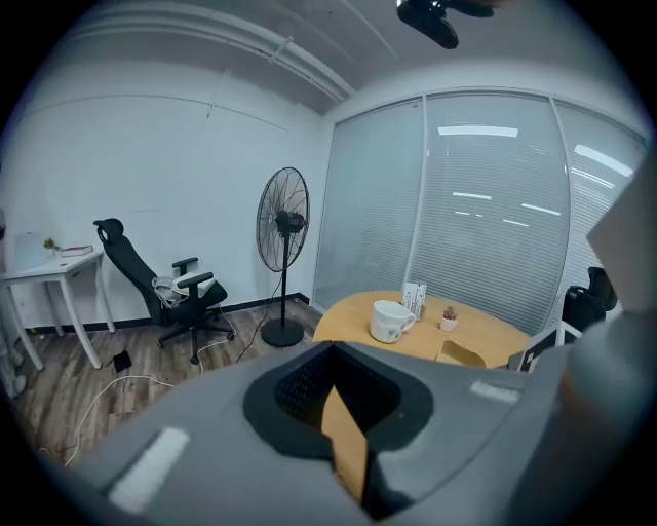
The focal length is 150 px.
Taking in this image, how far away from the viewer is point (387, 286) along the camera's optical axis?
123.7 cm

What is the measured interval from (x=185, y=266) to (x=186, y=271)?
4.8cm

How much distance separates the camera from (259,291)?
5.439 ft

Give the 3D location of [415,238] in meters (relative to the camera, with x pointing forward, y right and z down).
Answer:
(1.045, 0.621, -0.189)

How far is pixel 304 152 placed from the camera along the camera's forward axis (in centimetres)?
154.8

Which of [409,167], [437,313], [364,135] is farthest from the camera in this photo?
[364,135]

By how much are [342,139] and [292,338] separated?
80.94 inches

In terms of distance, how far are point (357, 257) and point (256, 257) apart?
3.420 ft

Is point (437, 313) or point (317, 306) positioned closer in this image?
point (437, 313)

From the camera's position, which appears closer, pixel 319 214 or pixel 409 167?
pixel 409 167

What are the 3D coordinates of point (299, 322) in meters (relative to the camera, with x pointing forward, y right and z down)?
(1.576, -0.330, 0.612)

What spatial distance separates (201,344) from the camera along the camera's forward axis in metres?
0.95

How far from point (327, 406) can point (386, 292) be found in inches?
25.92

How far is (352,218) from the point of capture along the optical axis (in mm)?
1428

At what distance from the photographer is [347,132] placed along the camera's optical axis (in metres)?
1.35

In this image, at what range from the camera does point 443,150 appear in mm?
809

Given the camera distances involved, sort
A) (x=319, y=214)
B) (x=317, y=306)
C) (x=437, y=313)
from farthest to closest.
1. (x=317, y=306)
2. (x=319, y=214)
3. (x=437, y=313)

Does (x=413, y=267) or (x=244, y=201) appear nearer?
(x=413, y=267)

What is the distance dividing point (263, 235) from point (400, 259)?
1090 millimetres

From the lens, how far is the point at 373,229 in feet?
4.23

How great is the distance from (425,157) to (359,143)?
68.2 cm

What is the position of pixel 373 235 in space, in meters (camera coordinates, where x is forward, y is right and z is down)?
(1.297, 0.369, -0.249)

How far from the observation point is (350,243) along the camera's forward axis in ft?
4.81
